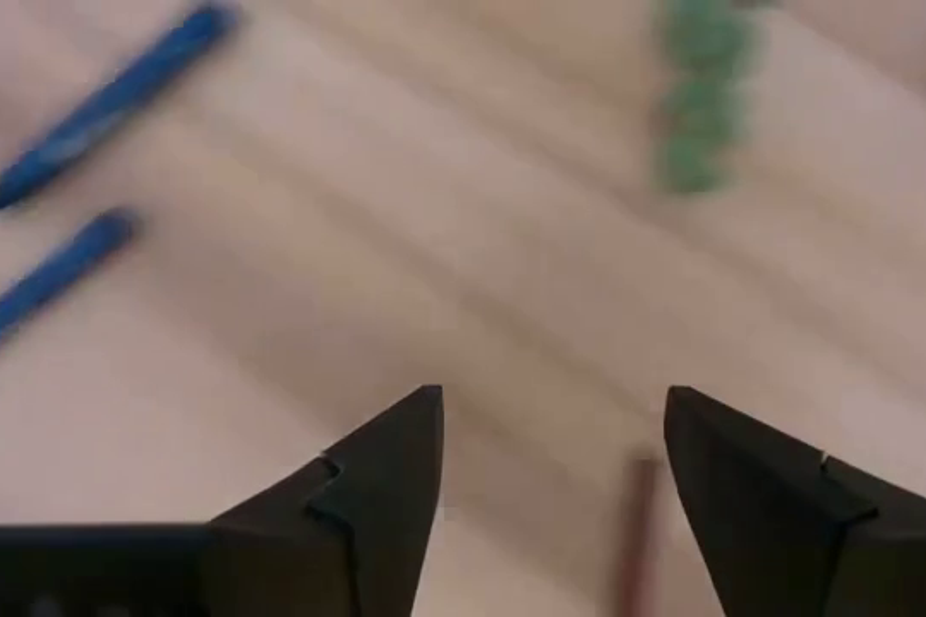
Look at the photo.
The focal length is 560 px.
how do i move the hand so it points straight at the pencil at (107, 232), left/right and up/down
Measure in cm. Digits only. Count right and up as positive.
-12, 2

